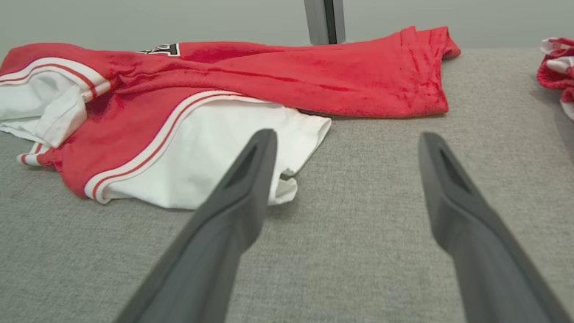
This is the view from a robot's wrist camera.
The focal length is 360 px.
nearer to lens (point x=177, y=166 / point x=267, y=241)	Point x=267, y=241
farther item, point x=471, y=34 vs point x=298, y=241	Point x=471, y=34
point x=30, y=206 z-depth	25.9 cm
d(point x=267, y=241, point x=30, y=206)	16.3 cm
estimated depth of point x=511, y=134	22.2 cm
